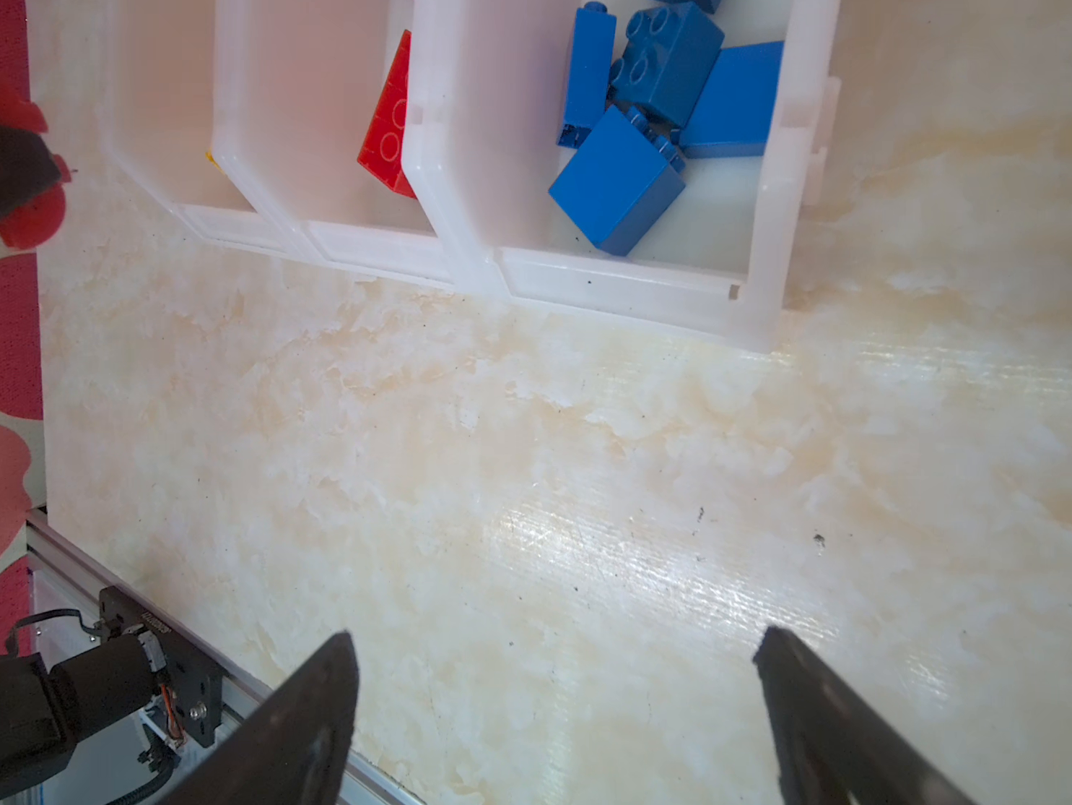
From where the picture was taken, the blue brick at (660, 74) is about 17 centimeters away.
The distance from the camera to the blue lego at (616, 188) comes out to 18 centimeters.
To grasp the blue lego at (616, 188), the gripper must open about 4 centimeters.
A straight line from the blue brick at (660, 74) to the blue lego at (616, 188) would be 4 centimeters long.
